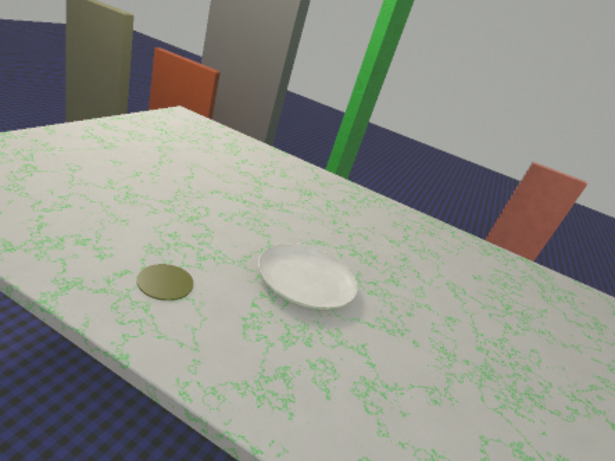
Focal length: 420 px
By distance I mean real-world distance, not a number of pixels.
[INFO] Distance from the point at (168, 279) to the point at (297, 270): 252 mm
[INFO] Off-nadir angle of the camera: 62°
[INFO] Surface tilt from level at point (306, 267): 1°
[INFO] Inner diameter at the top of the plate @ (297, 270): 189 mm
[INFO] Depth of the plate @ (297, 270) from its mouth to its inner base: 20 mm
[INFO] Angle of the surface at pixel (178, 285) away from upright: 90°
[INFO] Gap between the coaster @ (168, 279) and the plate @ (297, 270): 119 mm
